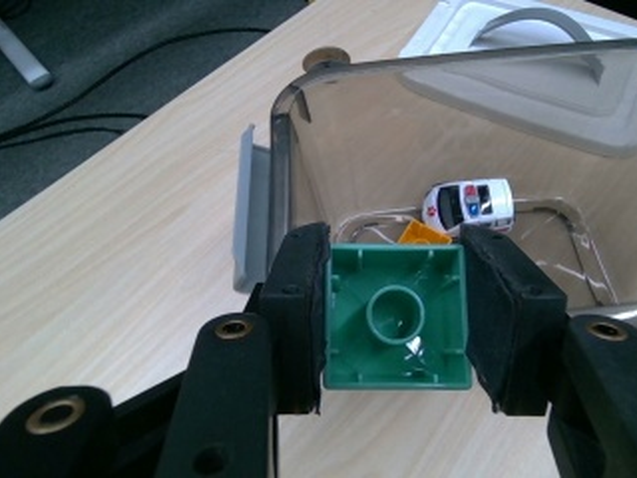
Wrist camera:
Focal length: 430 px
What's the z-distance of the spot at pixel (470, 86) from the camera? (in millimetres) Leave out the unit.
251
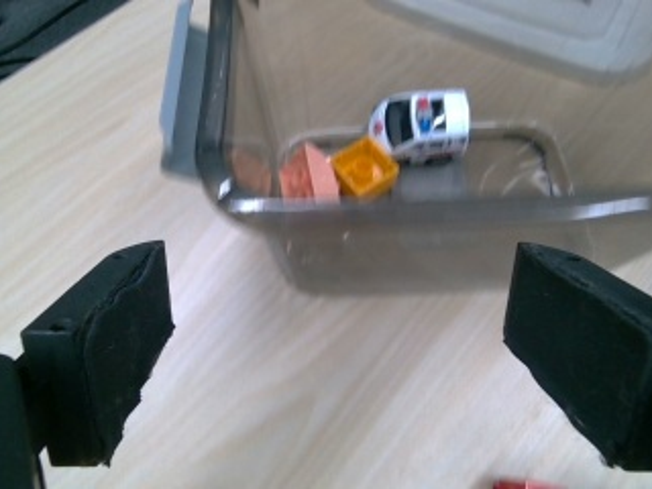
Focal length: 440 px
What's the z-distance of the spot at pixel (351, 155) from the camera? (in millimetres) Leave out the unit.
288
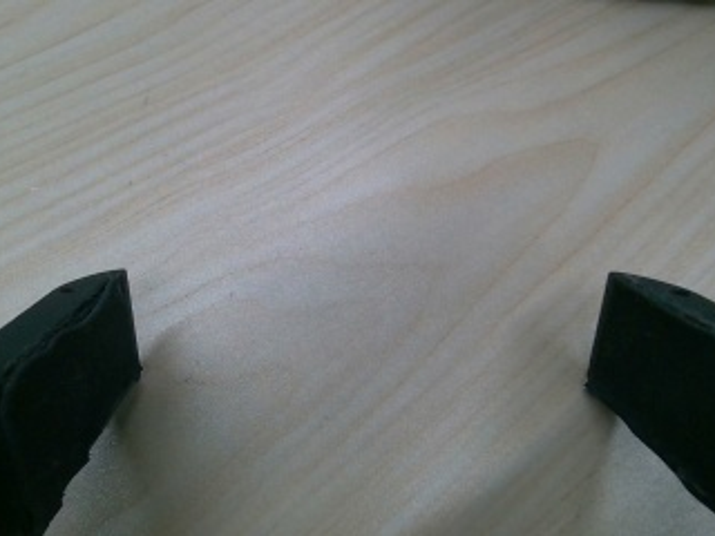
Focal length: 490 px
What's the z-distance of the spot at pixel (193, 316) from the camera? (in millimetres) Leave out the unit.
101
